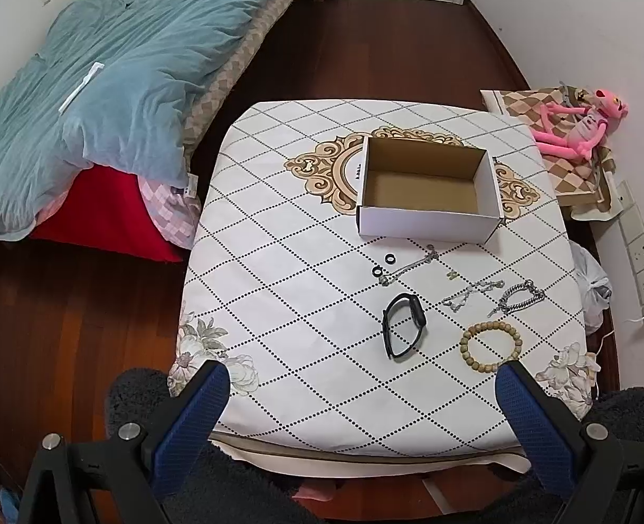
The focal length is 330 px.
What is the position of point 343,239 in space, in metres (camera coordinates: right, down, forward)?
(0.028, -0.030, 0.431)

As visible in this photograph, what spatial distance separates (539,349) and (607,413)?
146 mm

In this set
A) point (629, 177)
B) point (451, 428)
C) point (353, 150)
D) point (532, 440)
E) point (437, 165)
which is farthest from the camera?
point (629, 177)

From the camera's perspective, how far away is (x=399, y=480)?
0.637 meters

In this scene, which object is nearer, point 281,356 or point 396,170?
point 281,356

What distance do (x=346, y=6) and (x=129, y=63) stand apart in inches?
74.06

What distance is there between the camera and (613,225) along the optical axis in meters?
0.647

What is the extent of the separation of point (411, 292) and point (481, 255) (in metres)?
0.115

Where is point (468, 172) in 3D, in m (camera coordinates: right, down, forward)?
(0.217, -0.136, 0.439)

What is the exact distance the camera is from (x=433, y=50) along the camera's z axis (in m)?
1.347

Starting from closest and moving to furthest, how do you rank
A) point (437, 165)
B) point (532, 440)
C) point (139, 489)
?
point (139, 489) < point (532, 440) < point (437, 165)

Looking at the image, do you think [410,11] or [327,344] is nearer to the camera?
[327,344]

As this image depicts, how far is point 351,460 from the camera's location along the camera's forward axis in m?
0.330

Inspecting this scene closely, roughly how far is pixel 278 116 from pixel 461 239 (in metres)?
0.387

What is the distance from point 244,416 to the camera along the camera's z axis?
1.127 feet

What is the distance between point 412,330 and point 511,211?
9.68 inches

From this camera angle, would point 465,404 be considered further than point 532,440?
Yes

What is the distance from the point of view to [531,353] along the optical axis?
337mm

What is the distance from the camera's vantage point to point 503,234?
41.0 cm

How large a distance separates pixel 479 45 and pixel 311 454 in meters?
1.999

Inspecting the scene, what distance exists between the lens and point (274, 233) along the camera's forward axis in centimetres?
44.6

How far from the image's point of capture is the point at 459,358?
349 millimetres

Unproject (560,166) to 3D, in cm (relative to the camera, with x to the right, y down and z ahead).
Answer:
(66.8, -28.0, 71.1)
